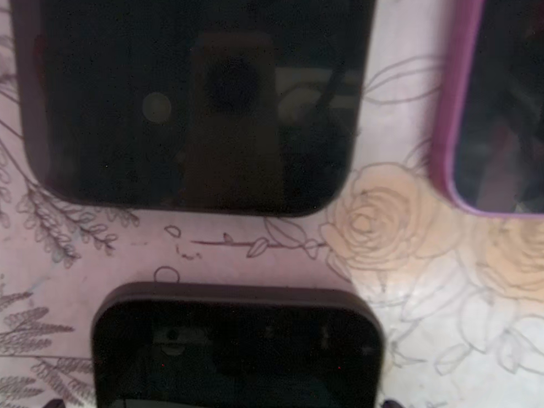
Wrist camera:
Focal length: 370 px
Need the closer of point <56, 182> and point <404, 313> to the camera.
point <56, 182>
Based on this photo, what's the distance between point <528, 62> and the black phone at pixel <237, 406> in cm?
9.7
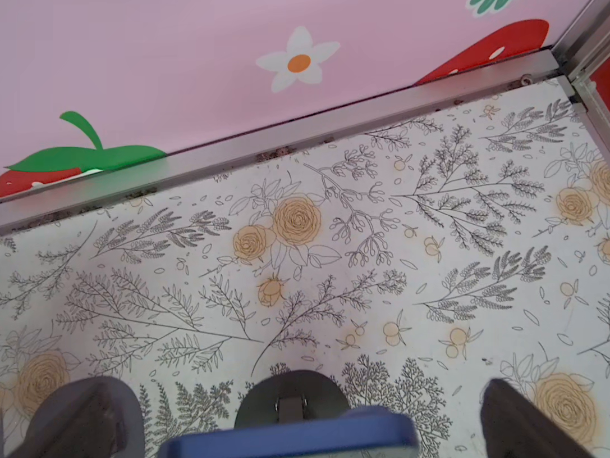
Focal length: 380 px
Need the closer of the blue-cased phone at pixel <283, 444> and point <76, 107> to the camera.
blue-cased phone at pixel <283, 444>
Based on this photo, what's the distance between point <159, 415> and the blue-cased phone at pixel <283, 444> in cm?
21.1
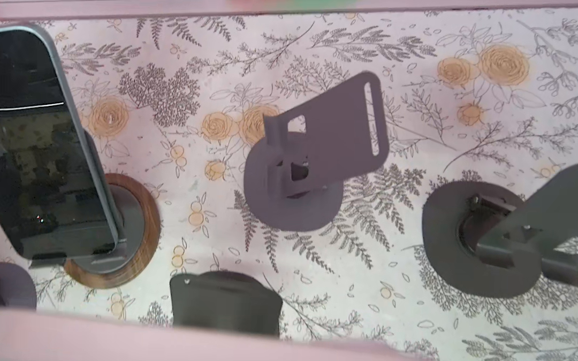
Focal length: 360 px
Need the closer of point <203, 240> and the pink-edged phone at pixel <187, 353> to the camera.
pink-edged phone at pixel <187, 353>
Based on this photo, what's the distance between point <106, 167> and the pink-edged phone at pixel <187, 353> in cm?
30.3
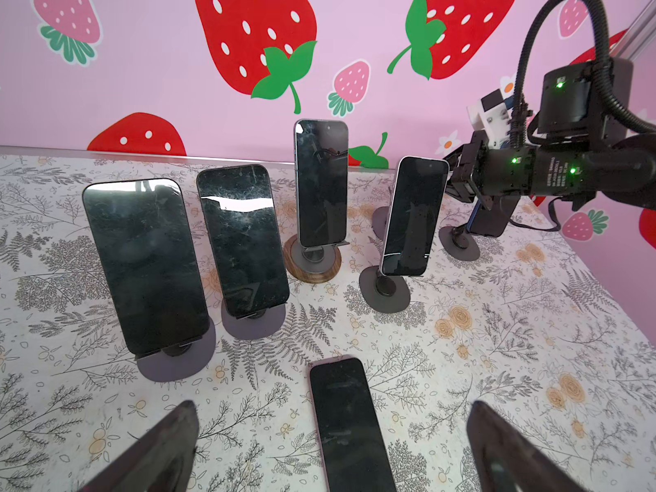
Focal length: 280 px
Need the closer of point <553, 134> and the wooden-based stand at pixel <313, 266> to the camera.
point <553, 134>
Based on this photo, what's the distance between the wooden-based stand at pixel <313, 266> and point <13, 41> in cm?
48.9
